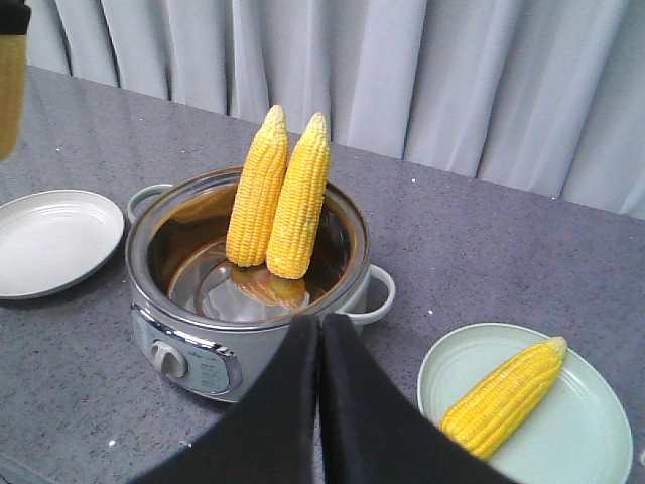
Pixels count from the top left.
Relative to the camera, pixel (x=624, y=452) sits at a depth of 452mm.
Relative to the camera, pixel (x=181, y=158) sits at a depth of 829mm.
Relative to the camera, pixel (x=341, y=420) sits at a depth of 74mm.
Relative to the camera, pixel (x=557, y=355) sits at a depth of 501mm.
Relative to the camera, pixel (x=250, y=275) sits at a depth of 554mm.
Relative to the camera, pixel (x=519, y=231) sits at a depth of 721mm.
